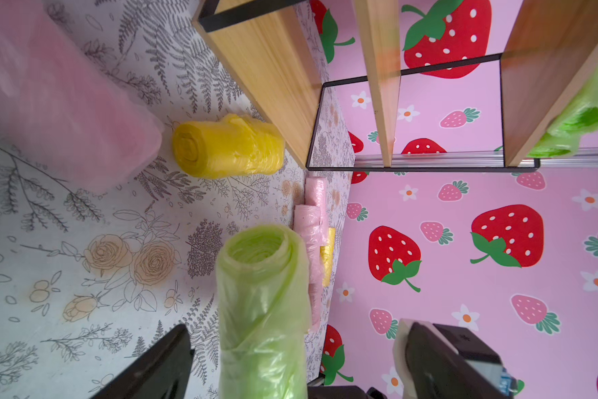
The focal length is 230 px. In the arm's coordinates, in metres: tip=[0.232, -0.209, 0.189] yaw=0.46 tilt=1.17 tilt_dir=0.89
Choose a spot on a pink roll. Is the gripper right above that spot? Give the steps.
Pink roll: pixel (76, 124)
Going straight down, the gripper lands at: (89, 268)
Offset right in the picture ≈ -0.022 m
Offset up in the picture ≈ 0.088 m
Picture right, in the arm's axes = (cos(yaw), sin(yaw)) = (cos(0.46), sin(0.46)) = (0.896, 0.444)
Picture up, in the arm's axes = (-sin(yaw), cos(yaw)) = (-0.444, 0.896)
Move = offset right × picture right + offset up × picture up = -0.022 × (0.896, 0.444) + 0.088 × (-0.444, 0.896) = (-0.059, 0.069) m
Target = tip + move = (0.232, -0.209) + (-0.059, 0.069) = (0.173, -0.140) m
Distance to move = √((-0.059)² + 0.069²) = 0.091 m
Lined up (within 0.02 m)? 0.091 ≥ 0.02, so no
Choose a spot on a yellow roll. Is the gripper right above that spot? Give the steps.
Yellow roll: pixel (238, 145)
Going straight down, the gripper lands at: (89, 268)
Offset right in the picture ≈ 0.109 m
Offset up in the picture ≈ 0.096 m
Picture right, in the arm's axes = (cos(yaw), sin(yaw)) = (cos(0.46), sin(0.46)) = (0.896, 0.444)
Picture up, in the arm's axes = (-sin(yaw), cos(yaw)) = (-0.444, 0.896)
Move = offset right × picture right + offset up × picture up = 0.109 × (0.896, 0.444) + 0.096 × (-0.444, 0.896) = (0.055, 0.134) m
Target = tip + move = (0.232, -0.209) + (0.055, 0.134) = (0.287, -0.075) m
Distance to move = √(0.055² + 0.134²) = 0.145 m
Lined up (within 0.02 m)? 0.145 ≥ 0.02, so no
